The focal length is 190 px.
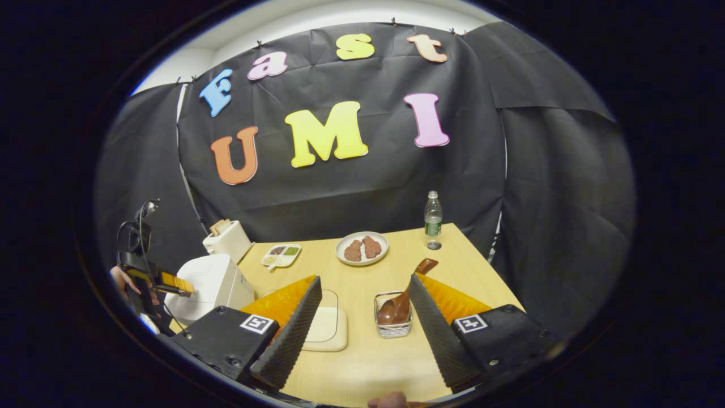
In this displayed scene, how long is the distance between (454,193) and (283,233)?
892 mm

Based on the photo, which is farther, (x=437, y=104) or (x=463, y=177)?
(x=463, y=177)

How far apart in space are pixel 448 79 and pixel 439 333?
106.1 centimetres

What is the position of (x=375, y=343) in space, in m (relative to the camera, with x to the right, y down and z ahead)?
(0.025, 0.332, 0.286)

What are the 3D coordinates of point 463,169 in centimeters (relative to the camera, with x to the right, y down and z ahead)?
(49.1, -20.9, 78.4)

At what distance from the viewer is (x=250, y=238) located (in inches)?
33.56

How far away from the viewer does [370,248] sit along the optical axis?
2.148ft

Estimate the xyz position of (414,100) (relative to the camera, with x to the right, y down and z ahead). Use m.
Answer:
(0.237, -0.560, 0.685)

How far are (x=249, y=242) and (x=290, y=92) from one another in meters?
0.867

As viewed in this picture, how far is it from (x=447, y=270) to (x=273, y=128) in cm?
96.8

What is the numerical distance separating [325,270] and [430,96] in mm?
953

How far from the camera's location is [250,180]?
774 millimetres

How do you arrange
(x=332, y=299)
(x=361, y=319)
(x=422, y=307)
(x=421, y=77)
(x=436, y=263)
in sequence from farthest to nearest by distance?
(x=421, y=77) > (x=332, y=299) > (x=361, y=319) > (x=436, y=263) > (x=422, y=307)

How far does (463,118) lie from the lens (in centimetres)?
70.2

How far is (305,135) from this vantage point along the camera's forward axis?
2.465 feet

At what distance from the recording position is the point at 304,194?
0.817 m

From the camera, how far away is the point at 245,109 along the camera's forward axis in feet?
2.130

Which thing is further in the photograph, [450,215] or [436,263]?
[450,215]

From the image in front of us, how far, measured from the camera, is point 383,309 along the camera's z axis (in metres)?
0.311

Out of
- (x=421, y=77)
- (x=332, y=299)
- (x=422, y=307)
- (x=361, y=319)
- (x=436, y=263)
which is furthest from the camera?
(x=421, y=77)

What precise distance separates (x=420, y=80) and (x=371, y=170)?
59.7 cm

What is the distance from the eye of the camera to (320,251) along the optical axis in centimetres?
69.9

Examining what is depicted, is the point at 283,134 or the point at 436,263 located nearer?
the point at 436,263
